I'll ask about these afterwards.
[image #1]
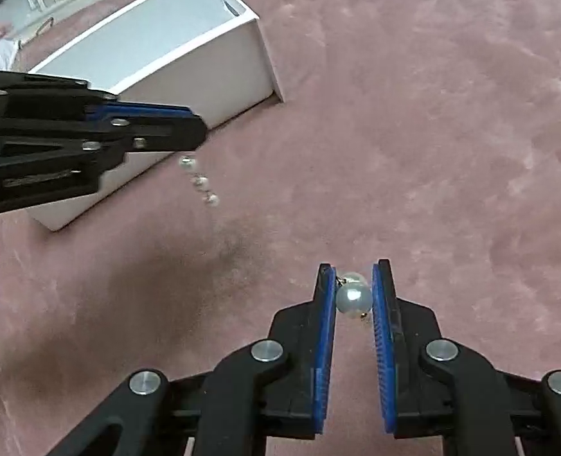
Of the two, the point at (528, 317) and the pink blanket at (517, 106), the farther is the pink blanket at (517, 106).
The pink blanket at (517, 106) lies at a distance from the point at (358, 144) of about 14.1 centimeters.
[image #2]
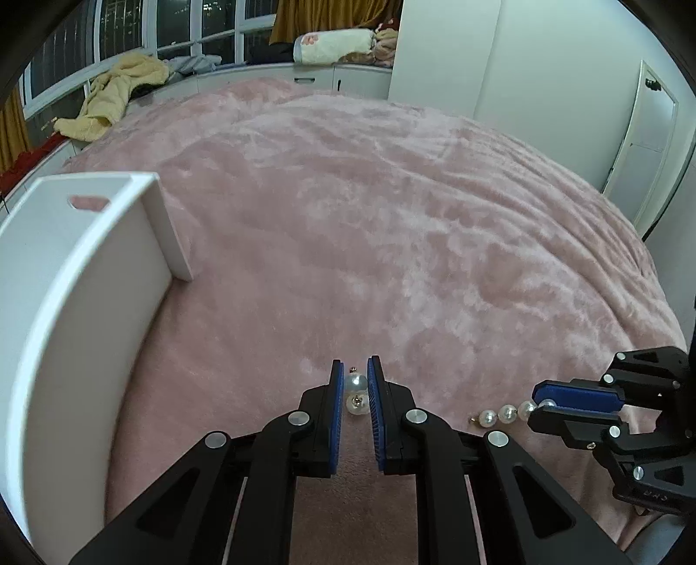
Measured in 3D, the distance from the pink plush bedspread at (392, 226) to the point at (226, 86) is 57.7 centimeters.
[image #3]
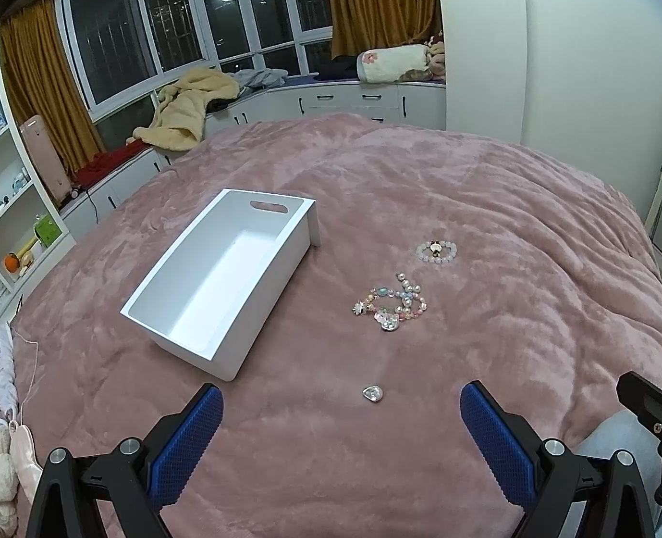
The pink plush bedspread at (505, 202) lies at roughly 54.2 centimeters from the camera.
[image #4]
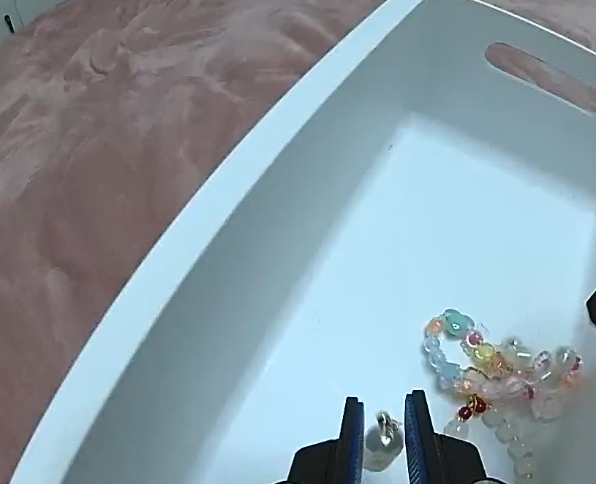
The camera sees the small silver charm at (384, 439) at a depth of 11.8 centimeters.
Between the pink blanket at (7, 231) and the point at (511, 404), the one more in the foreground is the point at (511, 404).
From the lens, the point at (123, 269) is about 23.1 centimeters away.
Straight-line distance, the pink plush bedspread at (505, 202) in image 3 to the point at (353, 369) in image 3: 47.4 centimeters.
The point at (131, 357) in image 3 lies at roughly 39.9 centimeters from the camera.
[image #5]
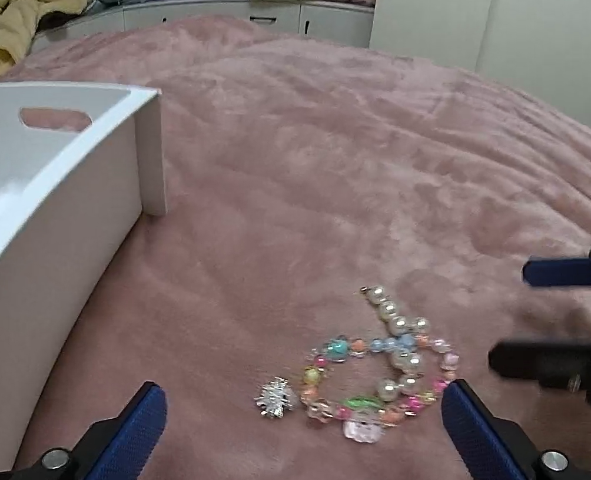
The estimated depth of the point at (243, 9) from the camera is 148.5 centimeters.
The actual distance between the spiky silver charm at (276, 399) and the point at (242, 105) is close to 32.9 centimeters.
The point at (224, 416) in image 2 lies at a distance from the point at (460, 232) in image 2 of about 25.4 centimeters.
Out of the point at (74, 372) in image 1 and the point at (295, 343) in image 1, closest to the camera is the point at (295, 343) in image 1.
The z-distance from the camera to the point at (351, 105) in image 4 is 18.7 centimeters.
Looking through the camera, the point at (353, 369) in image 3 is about 36.3 centimeters away.
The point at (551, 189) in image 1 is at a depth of 22.3 centimeters.
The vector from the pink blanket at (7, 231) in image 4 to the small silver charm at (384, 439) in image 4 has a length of 27.3 centimeters.
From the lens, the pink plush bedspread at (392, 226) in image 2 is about 23.8 centimeters away.
